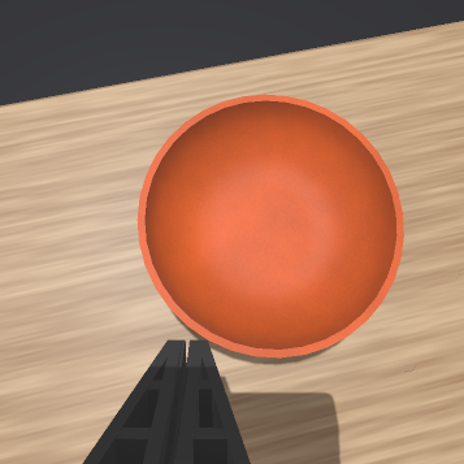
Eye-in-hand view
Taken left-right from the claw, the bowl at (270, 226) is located 0.03 meters to the right.
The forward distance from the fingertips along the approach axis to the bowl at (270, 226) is 0.12 meters.
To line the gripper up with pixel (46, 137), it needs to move 0.08 meters to the left.
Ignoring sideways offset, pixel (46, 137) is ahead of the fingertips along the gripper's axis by 0.15 meters.
